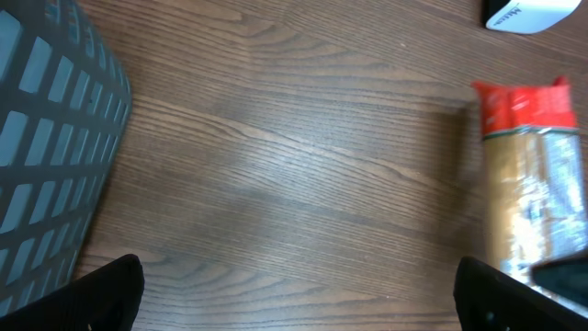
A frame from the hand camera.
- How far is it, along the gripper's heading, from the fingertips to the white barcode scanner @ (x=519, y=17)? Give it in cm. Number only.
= 34.2
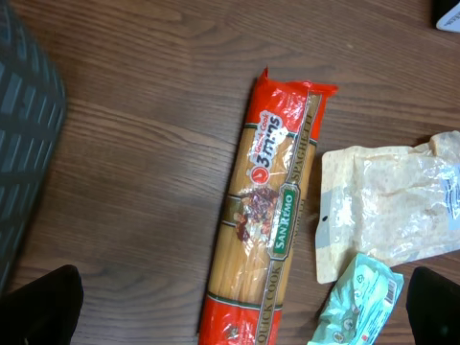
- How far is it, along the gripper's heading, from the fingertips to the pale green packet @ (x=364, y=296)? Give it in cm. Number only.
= 17.8
